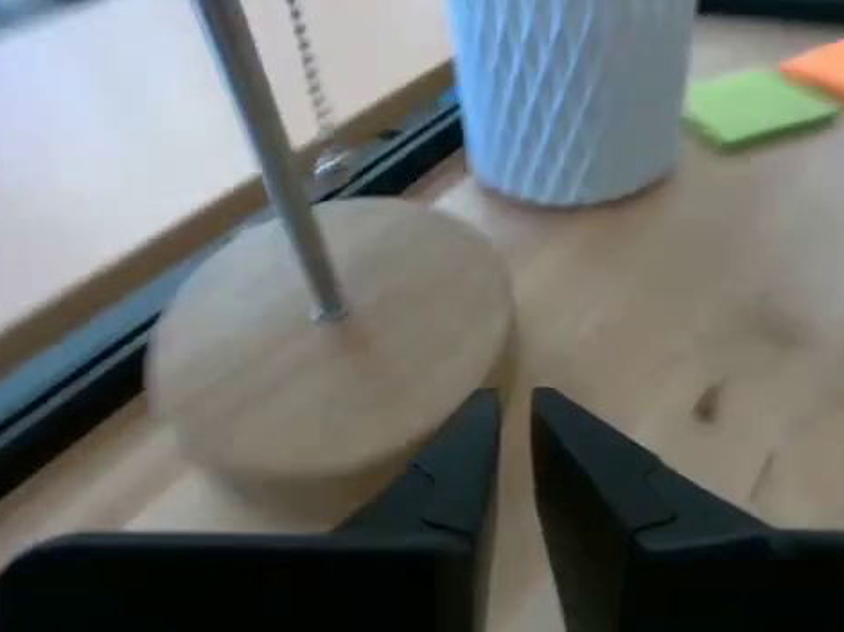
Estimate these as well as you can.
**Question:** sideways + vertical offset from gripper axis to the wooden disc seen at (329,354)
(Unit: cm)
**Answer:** left: 6 and down: 3

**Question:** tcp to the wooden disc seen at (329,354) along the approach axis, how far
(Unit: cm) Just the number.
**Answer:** 9

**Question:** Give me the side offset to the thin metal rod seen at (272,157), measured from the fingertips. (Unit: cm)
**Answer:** left: 7

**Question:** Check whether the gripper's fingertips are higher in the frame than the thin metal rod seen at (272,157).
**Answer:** no

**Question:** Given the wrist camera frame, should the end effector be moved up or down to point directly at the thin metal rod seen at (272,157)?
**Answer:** up

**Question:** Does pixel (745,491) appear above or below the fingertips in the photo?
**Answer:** below

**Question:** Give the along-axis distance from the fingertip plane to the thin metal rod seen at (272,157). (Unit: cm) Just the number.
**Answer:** 8

